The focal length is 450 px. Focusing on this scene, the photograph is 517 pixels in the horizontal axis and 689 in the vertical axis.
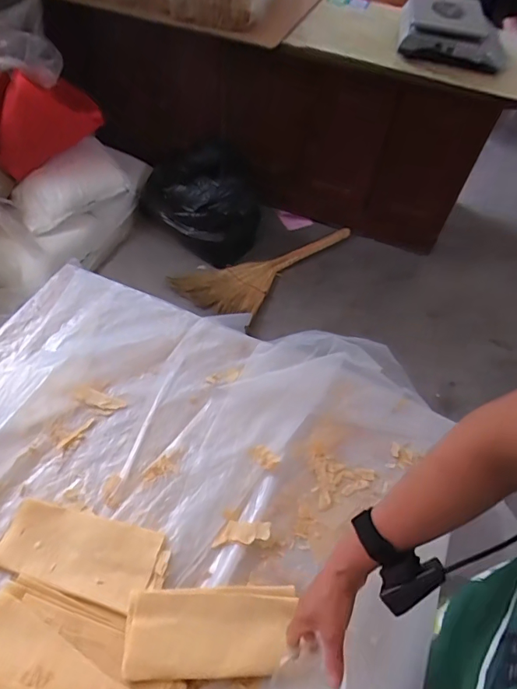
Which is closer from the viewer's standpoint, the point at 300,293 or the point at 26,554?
the point at 26,554

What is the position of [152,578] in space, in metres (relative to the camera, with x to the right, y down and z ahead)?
(-0.167, 0.372, 0.713)

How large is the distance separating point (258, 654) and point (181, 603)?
134 mm

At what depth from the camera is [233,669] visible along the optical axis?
651 millimetres

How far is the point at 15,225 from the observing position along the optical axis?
1.611 m

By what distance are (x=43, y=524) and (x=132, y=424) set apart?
22.8cm

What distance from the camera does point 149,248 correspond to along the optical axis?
187.3 centimetres

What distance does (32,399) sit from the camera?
2.937 feet

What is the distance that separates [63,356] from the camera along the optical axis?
940 mm

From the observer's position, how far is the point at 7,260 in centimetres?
160.4

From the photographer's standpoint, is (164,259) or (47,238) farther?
(164,259)

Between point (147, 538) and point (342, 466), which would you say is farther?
point (342, 466)

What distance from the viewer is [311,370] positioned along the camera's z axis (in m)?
0.925

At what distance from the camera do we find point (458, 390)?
1554 mm

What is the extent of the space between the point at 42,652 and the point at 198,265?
1383 millimetres

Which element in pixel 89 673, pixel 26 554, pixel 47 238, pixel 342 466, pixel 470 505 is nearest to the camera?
pixel 470 505

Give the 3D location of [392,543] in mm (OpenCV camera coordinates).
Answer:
(141, 210, 474)

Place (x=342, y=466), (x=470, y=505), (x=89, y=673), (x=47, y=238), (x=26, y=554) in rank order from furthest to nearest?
(x=47, y=238) > (x=342, y=466) > (x=26, y=554) > (x=89, y=673) > (x=470, y=505)

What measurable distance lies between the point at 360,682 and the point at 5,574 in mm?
575

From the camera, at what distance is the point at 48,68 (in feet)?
4.840

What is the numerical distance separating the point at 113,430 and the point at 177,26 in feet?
4.603

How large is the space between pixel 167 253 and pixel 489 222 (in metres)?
1.577

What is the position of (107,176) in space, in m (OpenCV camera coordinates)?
(-0.586, -0.653, 1.750)
